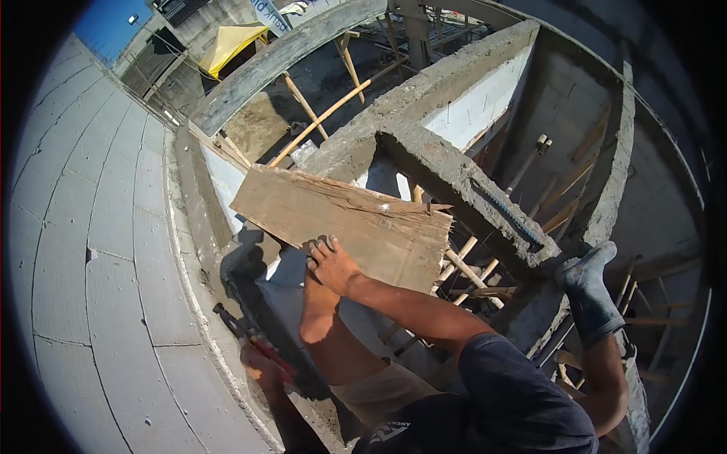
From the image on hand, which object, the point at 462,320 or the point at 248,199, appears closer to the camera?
the point at 462,320

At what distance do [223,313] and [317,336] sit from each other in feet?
0.663

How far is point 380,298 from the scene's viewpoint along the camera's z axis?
0.376 metres

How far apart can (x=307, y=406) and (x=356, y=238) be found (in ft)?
1.763

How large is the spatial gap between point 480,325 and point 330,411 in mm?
616

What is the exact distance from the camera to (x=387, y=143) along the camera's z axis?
0.808 meters

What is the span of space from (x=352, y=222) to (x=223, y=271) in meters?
0.571

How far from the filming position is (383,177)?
40.98 inches

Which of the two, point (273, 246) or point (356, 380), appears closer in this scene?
point (356, 380)

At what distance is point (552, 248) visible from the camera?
501 mm

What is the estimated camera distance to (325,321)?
0.463 metres

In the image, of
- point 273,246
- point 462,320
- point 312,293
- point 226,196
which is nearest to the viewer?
point 462,320

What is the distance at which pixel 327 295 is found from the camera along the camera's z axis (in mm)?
537

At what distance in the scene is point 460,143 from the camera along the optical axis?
1314mm

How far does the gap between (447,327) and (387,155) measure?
766 millimetres

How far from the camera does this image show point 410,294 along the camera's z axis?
0.357 meters

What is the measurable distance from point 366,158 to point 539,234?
2.124 feet

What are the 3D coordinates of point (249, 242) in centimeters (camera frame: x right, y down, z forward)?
(-40.7, 2.8, 74.2)

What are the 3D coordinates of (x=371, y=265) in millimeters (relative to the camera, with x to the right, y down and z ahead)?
(11, 66, 495)

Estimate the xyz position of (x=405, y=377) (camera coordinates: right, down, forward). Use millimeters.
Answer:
(86, 313, 432)

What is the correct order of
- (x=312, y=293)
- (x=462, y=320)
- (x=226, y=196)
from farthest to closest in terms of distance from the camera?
(x=226, y=196) > (x=312, y=293) > (x=462, y=320)

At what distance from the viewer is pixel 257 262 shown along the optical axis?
0.830 meters

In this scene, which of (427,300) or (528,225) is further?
(528,225)
